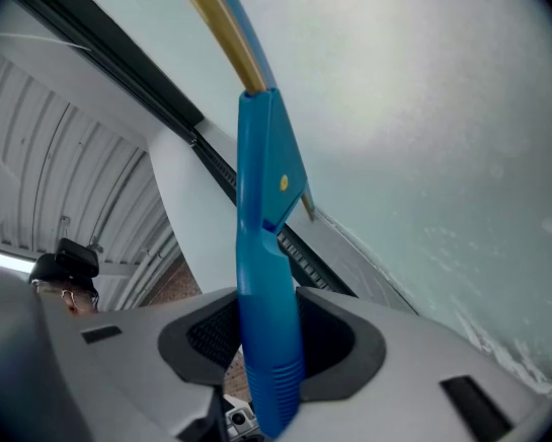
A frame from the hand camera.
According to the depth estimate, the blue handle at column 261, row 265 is 7.0 cm from the camera.
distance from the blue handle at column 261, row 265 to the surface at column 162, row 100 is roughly 53.3 cm
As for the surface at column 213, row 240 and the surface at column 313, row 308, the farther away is the surface at column 213, row 240.
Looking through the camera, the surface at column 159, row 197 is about 150.2 cm away.
